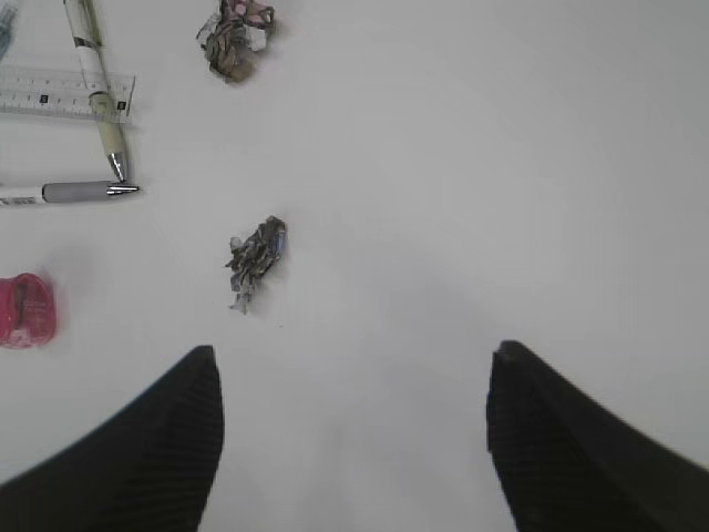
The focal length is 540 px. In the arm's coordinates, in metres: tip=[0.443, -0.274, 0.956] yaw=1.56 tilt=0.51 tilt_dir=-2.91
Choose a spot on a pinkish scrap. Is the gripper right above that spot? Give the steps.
Pinkish scrap: pixel (234, 38)
Spot straight below the gripper: (389, 313)
Offset right in the picture ≈ -0.088 m
Offset up in the picture ≈ 0.158 m
Picture right, in the arm's axes = (cos(yaw), sin(yaw)) = (cos(1.56), sin(1.56)) = (0.011, 1.000)
Picture up, in the arm's axes = (-sin(yaw), cos(yaw)) = (-1.000, 0.011)
Move = offset right × picture right + offset up × picture up = -0.088 × (0.011, 1.000) + 0.158 × (-1.000, 0.011) = (-0.159, -0.086) m
New position = tip + move = (0.443, -0.274) + (-0.159, -0.086) = (0.284, -0.360) m
Length of the move = √((-0.159)² + (-0.086)²) = 0.181 m
Lined up (within 0.02 m)? 0.181 ≥ 0.02, so no
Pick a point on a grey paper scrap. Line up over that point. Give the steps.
Grey paper scrap: pixel (255, 256)
Spot straight below the gripper: (389, 313)
Offset right in the picture ≈ -0.072 m
Offset up in the picture ≈ 0.031 m
Picture right, in the arm's axes = (cos(yaw), sin(yaw)) = (cos(1.56), sin(1.56)) = (0.011, 1.000)
Picture up, in the arm's axes = (-sin(yaw), cos(yaw)) = (-1.000, 0.011)
Move = offset right × picture right + offset up × picture up = -0.072 × (0.011, 1.000) + 0.031 × (-1.000, 0.011) = (-0.032, -0.072) m
New position = tip + move = (0.443, -0.274) + (-0.032, -0.072) = (0.411, -0.346) m
Length of the move = √((-0.032)² + (-0.072)²) = 0.079 m
Lined up before the move (within 0.02 m)? 0.079 ≥ 0.02, so no
